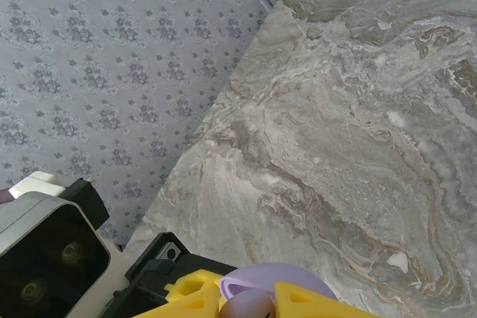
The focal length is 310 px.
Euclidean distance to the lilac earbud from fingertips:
1.2 cm
